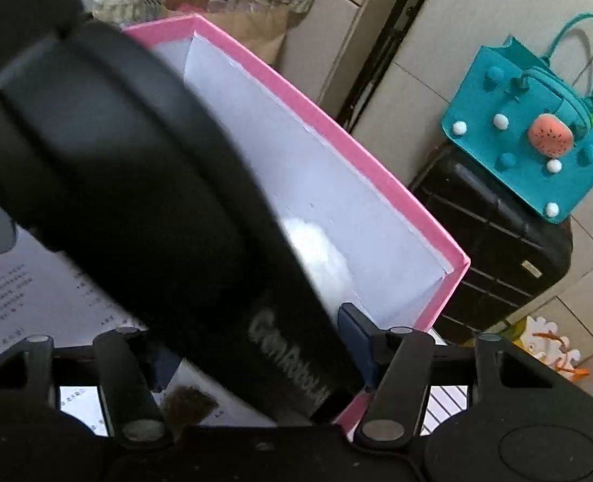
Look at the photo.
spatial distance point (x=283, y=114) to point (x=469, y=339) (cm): 81.1
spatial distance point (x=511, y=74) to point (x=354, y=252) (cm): 51.9
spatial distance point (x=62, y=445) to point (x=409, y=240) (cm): 16.1
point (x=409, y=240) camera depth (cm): 18.1
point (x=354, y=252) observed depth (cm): 20.4
